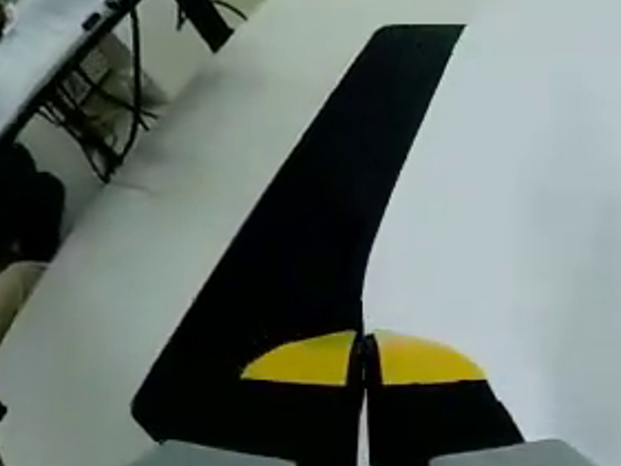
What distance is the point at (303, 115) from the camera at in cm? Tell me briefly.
The range from the camera to the point at (303, 115) is 31.1 centimetres.

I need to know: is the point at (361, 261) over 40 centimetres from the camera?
Nope.

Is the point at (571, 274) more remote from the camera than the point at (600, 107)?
Nope.

